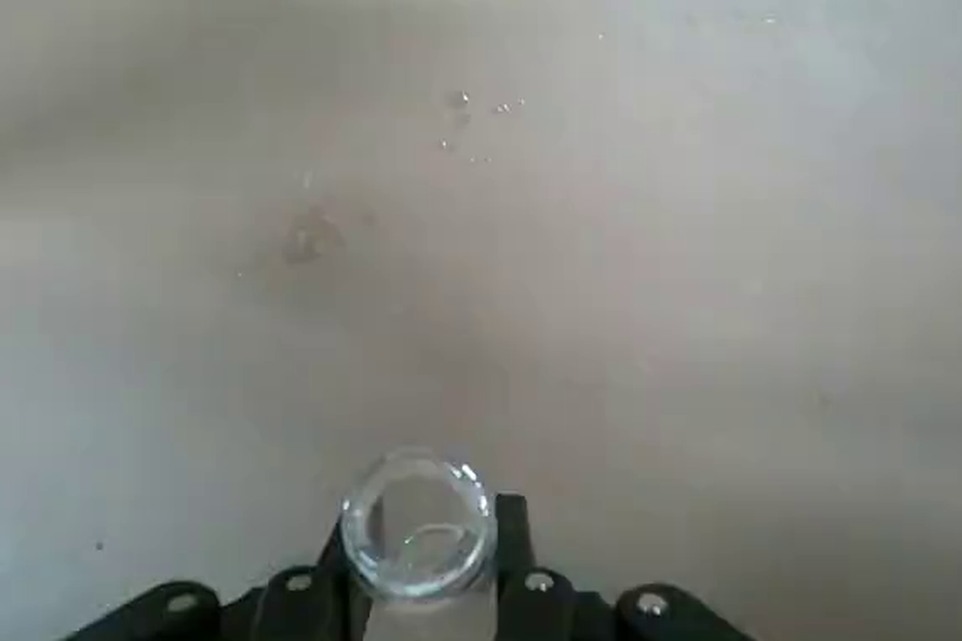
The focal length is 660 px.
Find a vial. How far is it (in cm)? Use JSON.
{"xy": [416, 518], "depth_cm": 12.2}
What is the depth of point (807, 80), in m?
0.333
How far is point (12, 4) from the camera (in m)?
0.346
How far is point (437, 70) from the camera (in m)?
0.337
